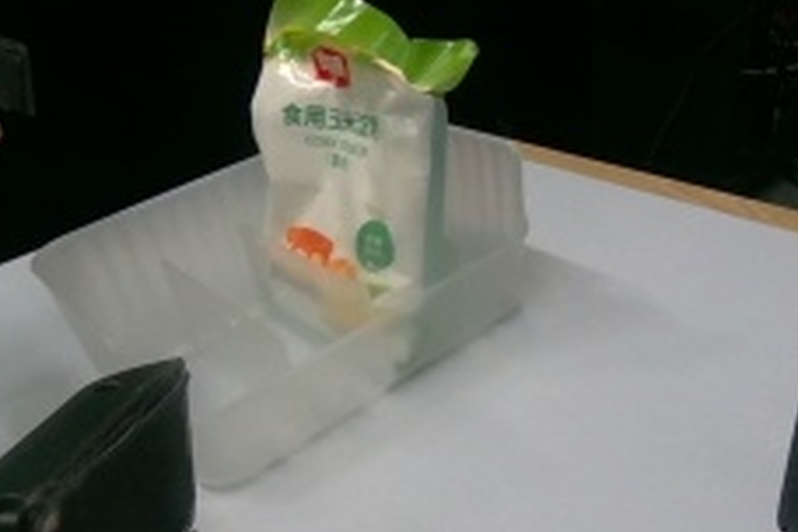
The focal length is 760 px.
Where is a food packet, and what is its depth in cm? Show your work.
Pixel: (358, 82)
Edges: (334, 326), (372, 7)
Size in the image = sqrt((372 - 334)^2 + (326 - 7)^2) = 321 px
Physical size ≈ 15.6 cm
Depth = focal length * physical size / size in the image = 760 * 15.6 / 321 = 36.9 cm
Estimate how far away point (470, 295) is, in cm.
40.1
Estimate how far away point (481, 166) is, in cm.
43.1
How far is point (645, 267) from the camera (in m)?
0.46
